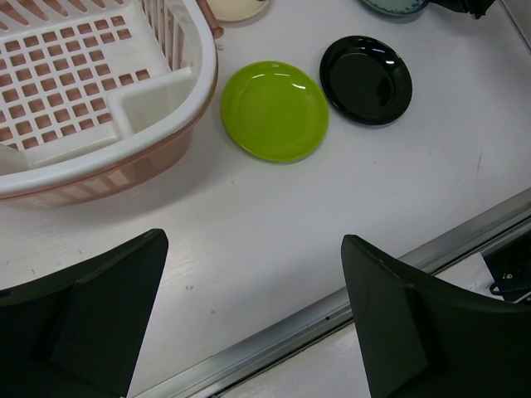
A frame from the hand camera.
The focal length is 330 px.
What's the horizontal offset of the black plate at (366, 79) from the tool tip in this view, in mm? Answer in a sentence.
Laterally, the black plate at (366, 79) lies away from the gripper tips by 158 mm to the right.
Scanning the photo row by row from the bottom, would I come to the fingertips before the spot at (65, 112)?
Yes.
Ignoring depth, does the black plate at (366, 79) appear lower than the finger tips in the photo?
No.
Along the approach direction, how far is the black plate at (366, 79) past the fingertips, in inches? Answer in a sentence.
The approach depth from the fingertips to the black plate at (366, 79) is about 15.1 in.
